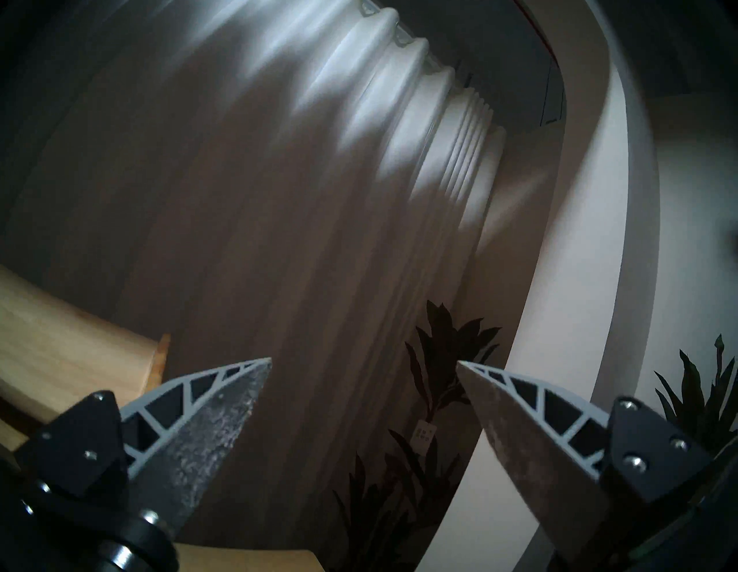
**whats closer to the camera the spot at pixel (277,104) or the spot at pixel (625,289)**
The spot at pixel (625,289)

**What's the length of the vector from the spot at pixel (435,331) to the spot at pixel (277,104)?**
Approx. 1.087 m

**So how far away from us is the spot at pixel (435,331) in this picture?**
Approx. 1.127 m

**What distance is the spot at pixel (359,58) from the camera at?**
Approx. 1.157 m

